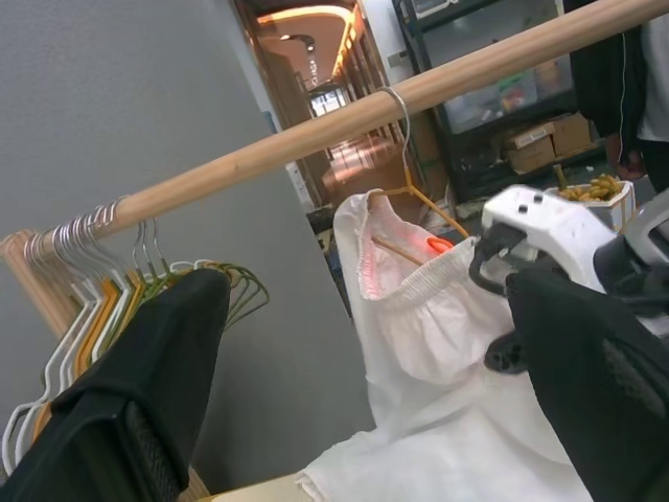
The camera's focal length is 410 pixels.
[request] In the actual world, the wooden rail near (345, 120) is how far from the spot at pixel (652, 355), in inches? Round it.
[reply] around 10 inches
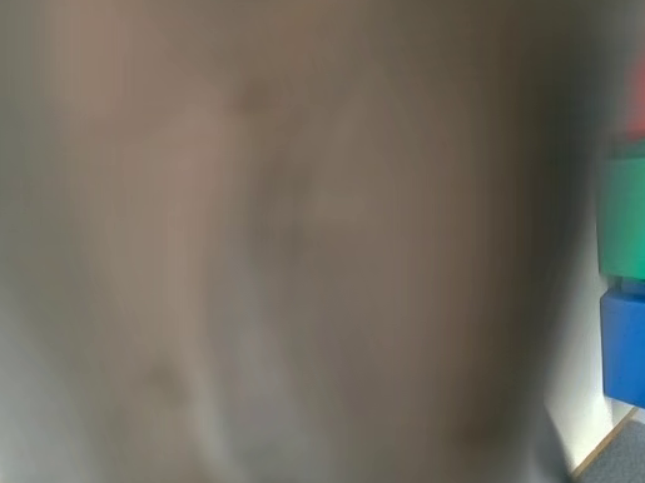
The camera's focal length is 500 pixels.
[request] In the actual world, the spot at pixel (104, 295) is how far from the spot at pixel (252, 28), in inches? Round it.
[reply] around 4 inches
